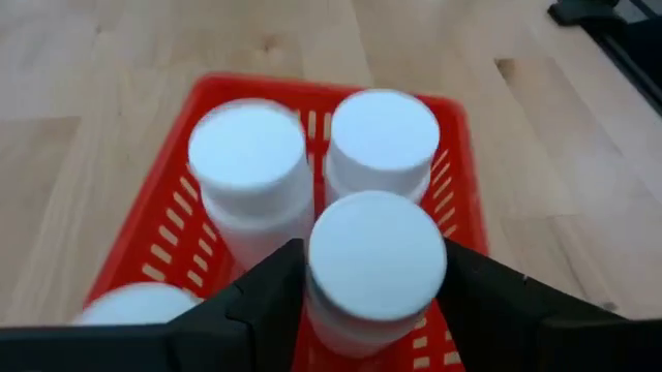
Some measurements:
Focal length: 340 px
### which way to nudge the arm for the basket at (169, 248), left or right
Left

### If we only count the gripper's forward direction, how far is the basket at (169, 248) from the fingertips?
Approx. 8 millimetres

